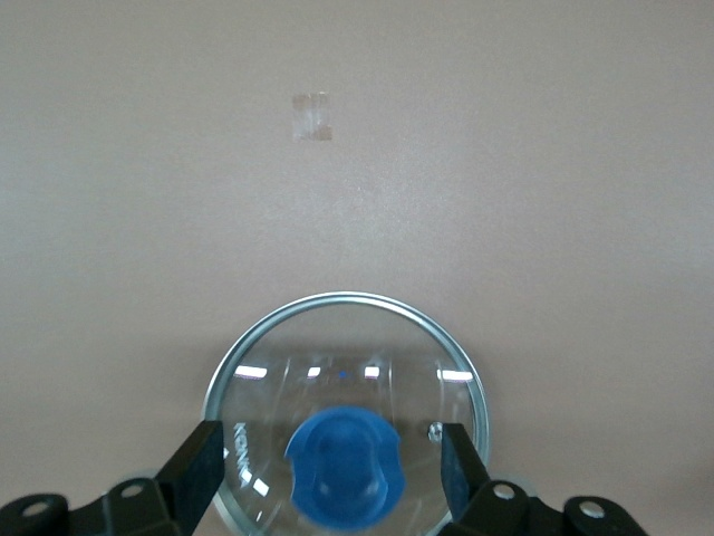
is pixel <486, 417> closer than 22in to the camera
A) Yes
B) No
A
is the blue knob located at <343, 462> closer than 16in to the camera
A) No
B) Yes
B
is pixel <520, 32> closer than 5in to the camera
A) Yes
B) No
B
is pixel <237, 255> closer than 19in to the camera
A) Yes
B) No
A
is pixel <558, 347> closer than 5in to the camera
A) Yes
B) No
B
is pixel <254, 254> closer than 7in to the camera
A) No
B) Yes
A
